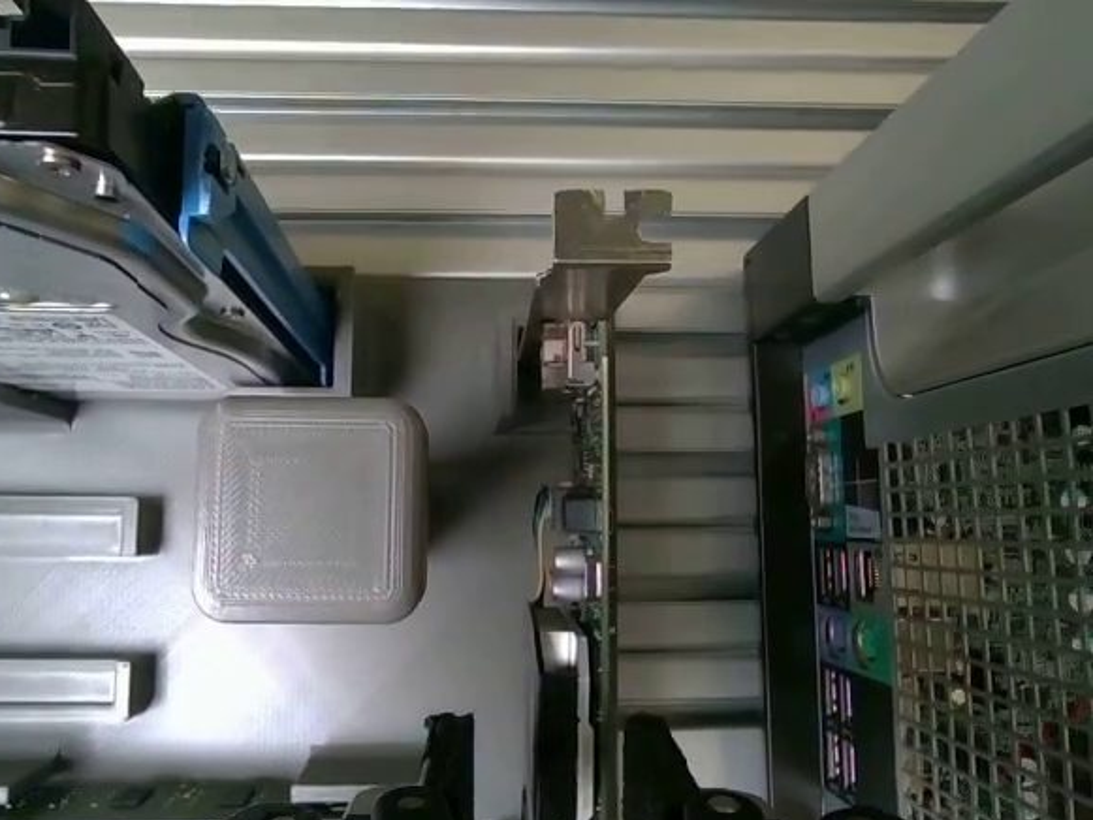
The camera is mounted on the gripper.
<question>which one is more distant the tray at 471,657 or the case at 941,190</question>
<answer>tray</answer>
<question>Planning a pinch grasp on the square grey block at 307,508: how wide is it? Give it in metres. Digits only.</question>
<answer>0.029</answer>
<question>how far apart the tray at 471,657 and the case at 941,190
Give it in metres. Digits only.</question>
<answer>0.171</answer>
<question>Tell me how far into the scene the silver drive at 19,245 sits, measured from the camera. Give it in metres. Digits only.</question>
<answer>0.103</answer>
